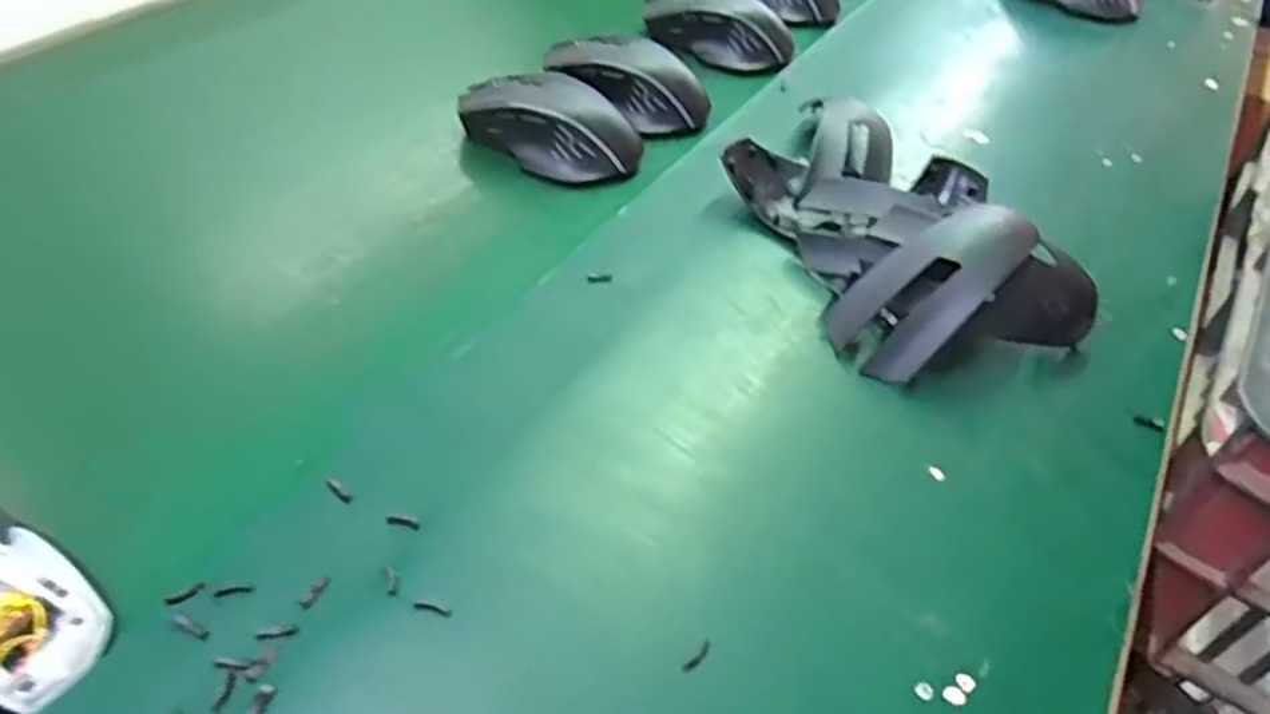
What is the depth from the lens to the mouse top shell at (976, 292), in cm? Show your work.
Opposite edges: (824, 335), (1093, 280)
Actual size across the line of sight ≈ 13.6 cm
Size in pixels = √((1093 − 824)² + (335 − 280)²) = 275 px
Focal length ≈ 860 px
Depth = focal length × actual size ÷ size in pixels = 860 × 13.6 ÷ 275 = 42.5 cm
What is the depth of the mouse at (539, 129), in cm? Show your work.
Opposite edges: (469, 87), (637, 171)
Actual size across the line of sight ≈ 11.6 cm
Size in pixels = √((637 − 469)² + (171 − 87)²) = 188 px
Depth = focal length × actual size ÷ size in pixels = 860 × 11.6 ÷ 188 = 53.1 cm
